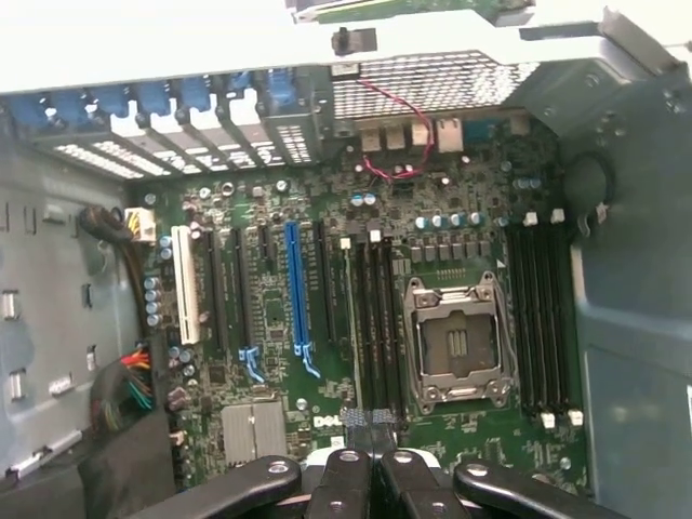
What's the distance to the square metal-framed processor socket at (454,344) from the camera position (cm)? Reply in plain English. About 32.4 centimeters.
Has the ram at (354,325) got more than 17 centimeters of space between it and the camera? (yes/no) Yes
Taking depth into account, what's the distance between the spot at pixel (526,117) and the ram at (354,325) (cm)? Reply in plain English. approx 19.5 centimeters
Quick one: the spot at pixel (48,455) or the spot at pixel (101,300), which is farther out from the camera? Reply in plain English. The more distant is the spot at pixel (101,300).
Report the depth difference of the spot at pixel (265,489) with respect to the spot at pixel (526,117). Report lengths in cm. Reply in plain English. Just about -21.4 centimeters.
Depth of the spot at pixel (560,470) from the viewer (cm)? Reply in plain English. Approximately 32.6 centimeters.
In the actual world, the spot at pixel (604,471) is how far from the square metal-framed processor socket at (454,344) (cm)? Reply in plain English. My estimate is 14.1 centimeters.
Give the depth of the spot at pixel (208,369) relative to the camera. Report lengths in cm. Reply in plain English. 32.6 centimeters, roughly.
